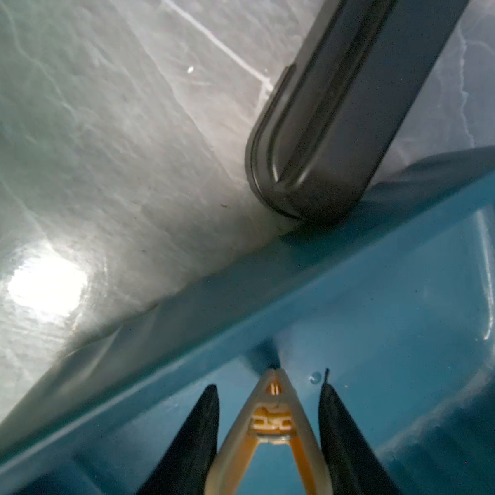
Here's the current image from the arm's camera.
The blue bin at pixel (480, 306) lies roughly 0.131 meters from the fingertips.
